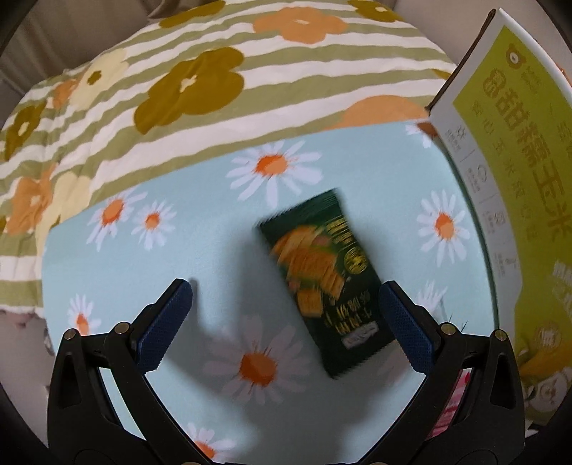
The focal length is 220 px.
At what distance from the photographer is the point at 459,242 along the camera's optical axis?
124 mm

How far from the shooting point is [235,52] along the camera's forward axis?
1.413ft

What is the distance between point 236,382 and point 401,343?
0.094 m

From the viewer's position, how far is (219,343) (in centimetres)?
10.9

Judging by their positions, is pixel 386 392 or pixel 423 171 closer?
pixel 386 392

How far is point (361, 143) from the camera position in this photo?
6.03 inches

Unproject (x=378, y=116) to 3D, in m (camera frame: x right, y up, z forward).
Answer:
(0.159, 0.177, 0.328)

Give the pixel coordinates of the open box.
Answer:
[507,171]

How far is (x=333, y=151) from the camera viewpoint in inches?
5.90

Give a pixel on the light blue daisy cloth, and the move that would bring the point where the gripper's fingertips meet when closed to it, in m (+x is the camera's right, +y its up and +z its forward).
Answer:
[200, 264], offset (-0.050, 0.008, -0.010)

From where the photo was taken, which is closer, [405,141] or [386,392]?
[386,392]

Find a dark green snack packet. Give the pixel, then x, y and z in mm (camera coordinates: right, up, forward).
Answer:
(323, 282), at (19, -33, 110)

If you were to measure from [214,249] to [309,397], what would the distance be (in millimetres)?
107

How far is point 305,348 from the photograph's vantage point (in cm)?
10.9

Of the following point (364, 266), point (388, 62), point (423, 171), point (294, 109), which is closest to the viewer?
point (364, 266)

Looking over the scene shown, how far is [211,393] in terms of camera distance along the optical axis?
0.099 metres

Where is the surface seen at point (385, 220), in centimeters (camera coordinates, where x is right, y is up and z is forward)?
(6.3, -0.1, 12.9)

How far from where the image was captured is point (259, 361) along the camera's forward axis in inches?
4.19

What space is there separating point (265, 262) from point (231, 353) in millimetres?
59

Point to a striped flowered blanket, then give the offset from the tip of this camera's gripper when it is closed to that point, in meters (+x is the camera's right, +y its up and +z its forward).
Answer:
(215, 82), offset (-0.155, 0.332, 0.267)

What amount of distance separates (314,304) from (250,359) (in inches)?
1.98
